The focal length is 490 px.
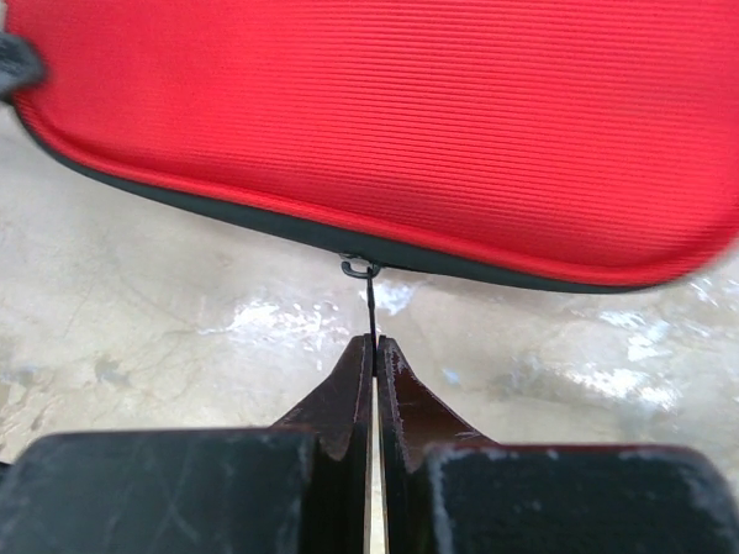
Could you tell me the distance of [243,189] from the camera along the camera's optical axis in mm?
132

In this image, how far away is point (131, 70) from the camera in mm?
140

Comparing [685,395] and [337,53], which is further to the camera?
[685,395]

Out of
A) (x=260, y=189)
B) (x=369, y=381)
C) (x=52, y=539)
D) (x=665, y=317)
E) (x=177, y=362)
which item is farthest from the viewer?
(x=177, y=362)

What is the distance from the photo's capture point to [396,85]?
0.385 feet

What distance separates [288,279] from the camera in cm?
23.8

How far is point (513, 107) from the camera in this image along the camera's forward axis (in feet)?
0.37

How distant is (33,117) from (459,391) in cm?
19.3

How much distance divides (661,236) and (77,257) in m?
0.27

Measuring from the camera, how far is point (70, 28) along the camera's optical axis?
0.480 feet

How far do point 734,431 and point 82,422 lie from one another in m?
0.33

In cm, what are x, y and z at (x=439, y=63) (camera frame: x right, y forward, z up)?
(1.6, 11.4, 5.0)

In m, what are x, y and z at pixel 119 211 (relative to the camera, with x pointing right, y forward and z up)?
(-0.130, 0.255, 0.034)

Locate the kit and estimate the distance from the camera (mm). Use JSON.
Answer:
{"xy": [384, 112], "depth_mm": 119}

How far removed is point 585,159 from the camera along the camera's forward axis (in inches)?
4.42

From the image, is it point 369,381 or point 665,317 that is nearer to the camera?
point 369,381

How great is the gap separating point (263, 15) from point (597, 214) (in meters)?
0.10

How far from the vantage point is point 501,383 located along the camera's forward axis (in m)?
0.22
